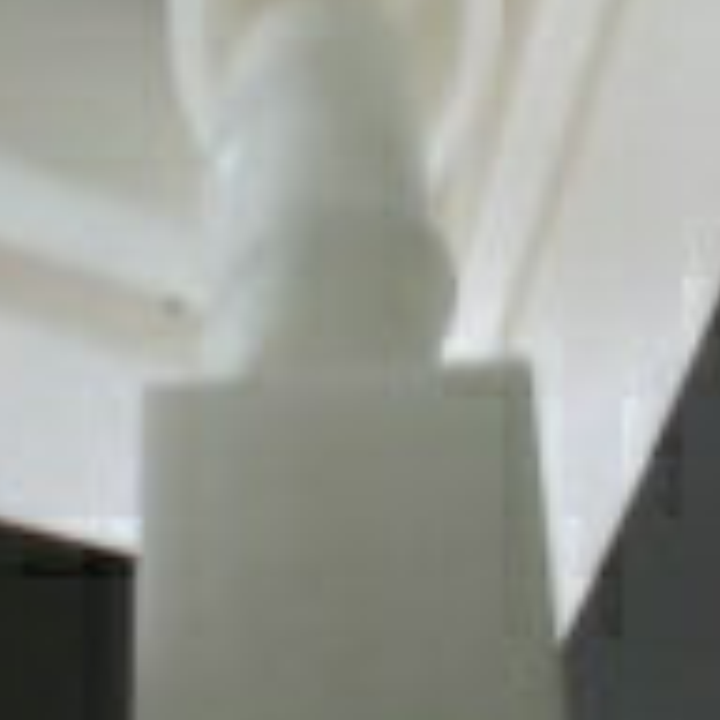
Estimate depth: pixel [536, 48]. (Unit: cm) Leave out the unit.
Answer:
13.3
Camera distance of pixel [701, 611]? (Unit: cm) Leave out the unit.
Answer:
21.5
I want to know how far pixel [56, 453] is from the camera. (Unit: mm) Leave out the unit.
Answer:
143
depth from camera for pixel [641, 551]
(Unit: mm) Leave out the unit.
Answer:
207
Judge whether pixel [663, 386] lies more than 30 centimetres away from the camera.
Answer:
No.
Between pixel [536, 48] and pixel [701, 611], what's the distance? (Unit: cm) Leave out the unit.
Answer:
10.1
